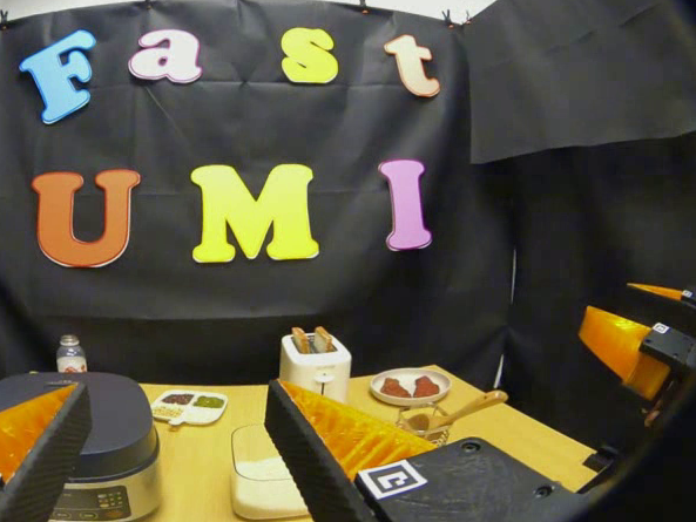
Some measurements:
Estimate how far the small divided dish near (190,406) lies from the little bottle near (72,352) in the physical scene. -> ~28.8 centimetres
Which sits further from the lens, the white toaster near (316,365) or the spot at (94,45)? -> the spot at (94,45)
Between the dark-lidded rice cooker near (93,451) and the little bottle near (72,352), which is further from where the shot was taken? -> the little bottle
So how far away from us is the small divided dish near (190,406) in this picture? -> ~70.9 centimetres
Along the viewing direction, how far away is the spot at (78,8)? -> ~75.9 centimetres
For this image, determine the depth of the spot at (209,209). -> ~95.9 centimetres
